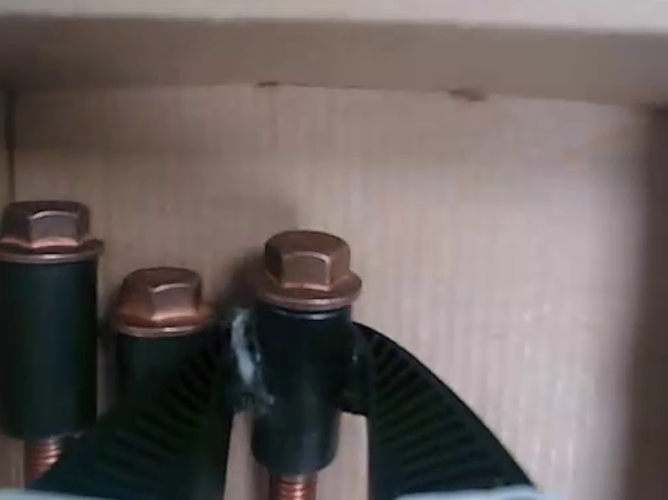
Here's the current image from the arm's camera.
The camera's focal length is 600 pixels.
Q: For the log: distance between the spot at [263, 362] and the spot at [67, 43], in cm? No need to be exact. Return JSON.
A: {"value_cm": 6}
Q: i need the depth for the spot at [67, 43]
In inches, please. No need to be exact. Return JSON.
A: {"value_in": 4}
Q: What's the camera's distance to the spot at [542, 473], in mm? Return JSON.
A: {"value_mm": 148}
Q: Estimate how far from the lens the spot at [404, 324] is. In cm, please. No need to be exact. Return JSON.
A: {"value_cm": 14}
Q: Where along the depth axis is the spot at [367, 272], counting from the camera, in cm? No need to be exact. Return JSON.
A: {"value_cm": 14}
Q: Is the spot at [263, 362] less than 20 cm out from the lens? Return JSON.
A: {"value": true}
